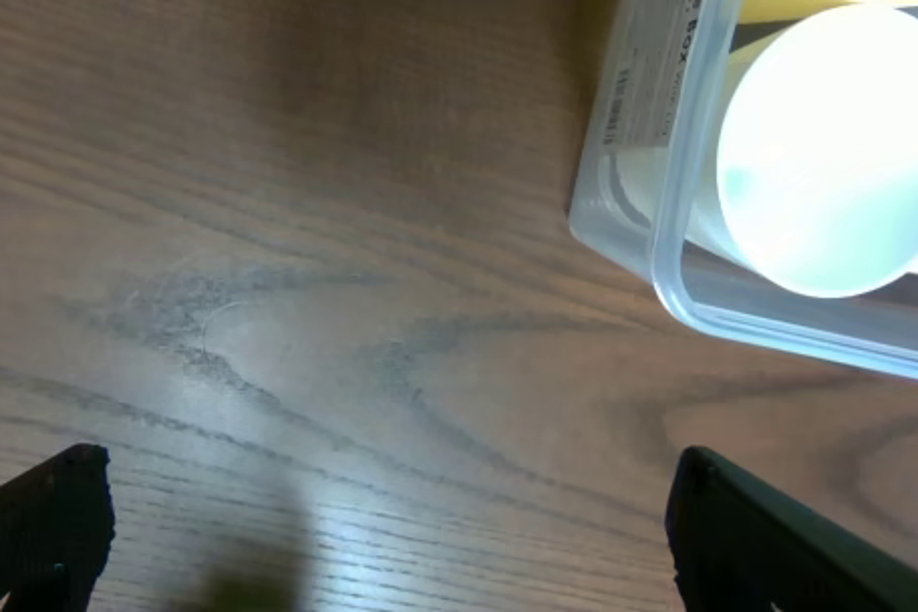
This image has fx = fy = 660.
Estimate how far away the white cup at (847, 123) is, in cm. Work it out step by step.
True span ≈ 7.6 cm
Opposite edges: (842, 9), (855, 293)
Span in pixels = √((855 − 842)² + (293 − 9)²) = 284 px
Depth = focal length × true span / span in pixels = 660 × 7.6 / 284 = 17.7 cm
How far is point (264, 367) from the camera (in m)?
0.259
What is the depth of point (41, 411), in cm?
25.3
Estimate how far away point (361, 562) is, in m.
0.276
